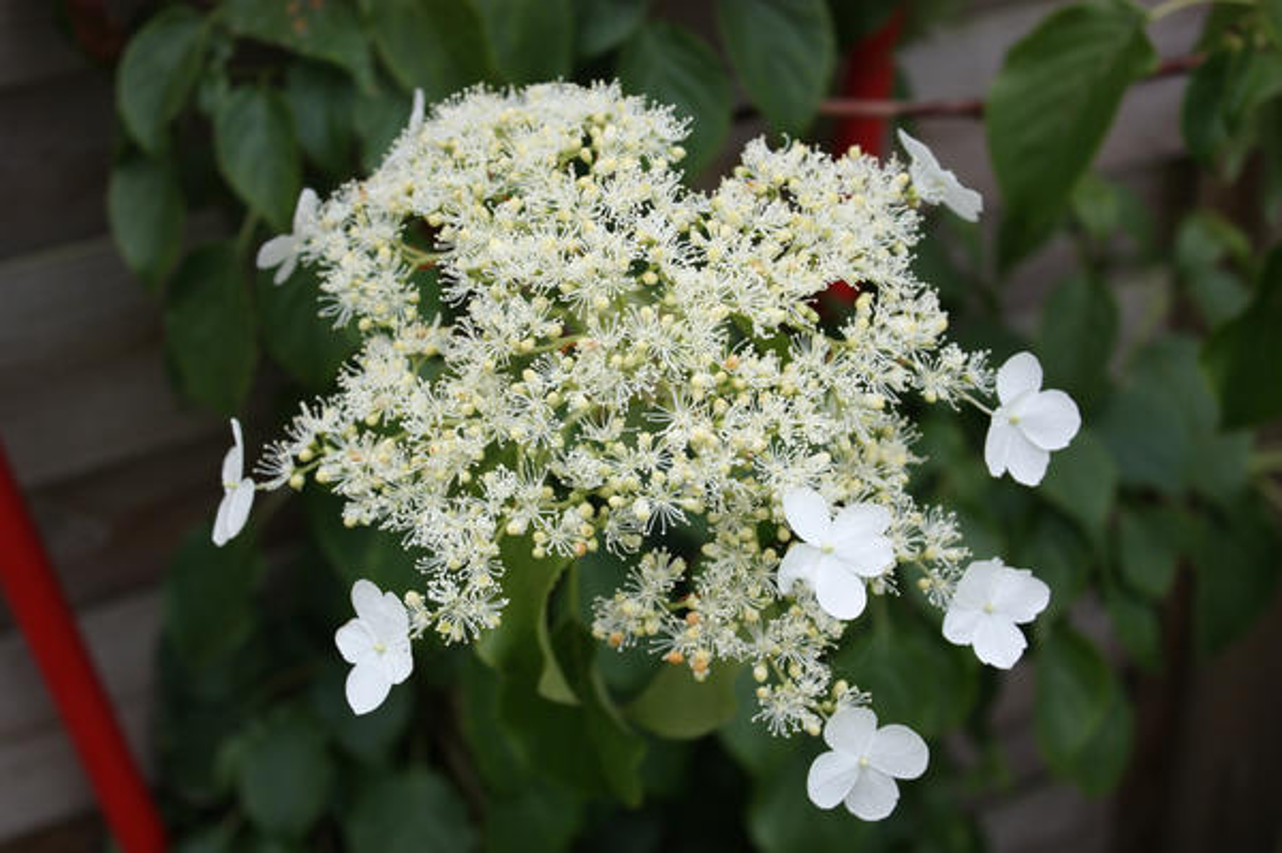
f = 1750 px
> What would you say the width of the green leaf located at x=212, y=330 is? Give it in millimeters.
It measures about 31 millimetres.
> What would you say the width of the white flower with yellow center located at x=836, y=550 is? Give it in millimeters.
My estimate is 30 millimetres.
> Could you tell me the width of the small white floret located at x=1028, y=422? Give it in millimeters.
Close to 21 millimetres.
